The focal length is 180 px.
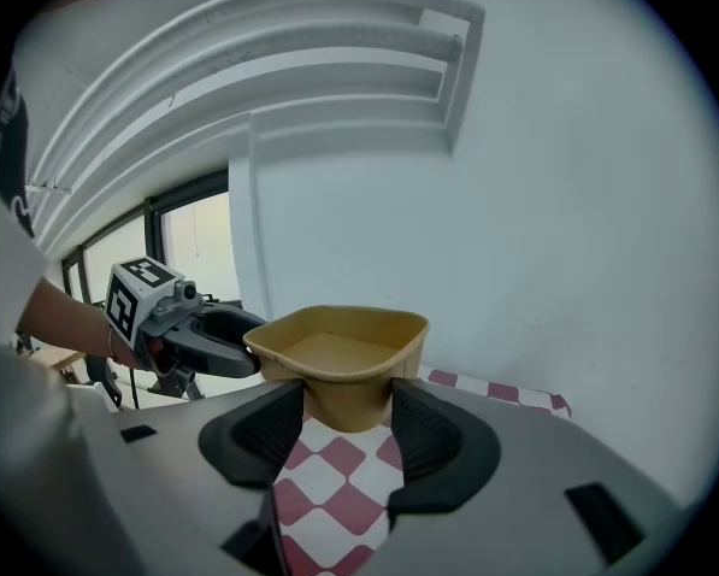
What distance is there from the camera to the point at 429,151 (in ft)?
2.43

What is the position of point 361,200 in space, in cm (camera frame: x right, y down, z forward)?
(1.3, -38.3, 75.3)

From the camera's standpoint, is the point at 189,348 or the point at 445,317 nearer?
the point at 189,348

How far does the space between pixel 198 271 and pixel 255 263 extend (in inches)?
27.01

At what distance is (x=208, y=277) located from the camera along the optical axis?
0.98 metres

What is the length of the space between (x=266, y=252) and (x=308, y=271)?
0.21 m

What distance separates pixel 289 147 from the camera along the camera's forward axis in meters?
0.68

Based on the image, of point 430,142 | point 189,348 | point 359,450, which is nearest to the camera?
point 189,348

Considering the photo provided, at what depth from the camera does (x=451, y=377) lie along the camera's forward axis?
49.3 cm

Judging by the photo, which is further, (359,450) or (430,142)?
(430,142)

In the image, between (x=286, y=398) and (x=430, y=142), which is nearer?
(x=286, y=398)

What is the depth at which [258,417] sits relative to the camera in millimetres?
62

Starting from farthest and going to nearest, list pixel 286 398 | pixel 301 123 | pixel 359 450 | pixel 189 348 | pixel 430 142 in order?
pixel 430 142 > pixel 301 123 > pixel 359 450 > pixel 189 348 > pixel 286 398

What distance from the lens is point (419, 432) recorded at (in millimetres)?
75

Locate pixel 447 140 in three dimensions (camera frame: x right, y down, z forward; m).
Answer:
(0.453, -0.746, 0.729)

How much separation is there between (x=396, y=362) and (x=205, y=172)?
4.719 feet

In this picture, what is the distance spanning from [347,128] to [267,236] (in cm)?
62.8

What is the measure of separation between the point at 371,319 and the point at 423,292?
72.8 centimetres

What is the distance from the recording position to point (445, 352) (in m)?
0.91

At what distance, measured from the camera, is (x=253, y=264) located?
27.92 inches

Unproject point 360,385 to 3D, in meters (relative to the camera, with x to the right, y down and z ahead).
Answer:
(0.001, 0.055, 0.097)

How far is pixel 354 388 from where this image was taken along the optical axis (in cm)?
9.7

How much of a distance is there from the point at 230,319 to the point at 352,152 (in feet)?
2.77
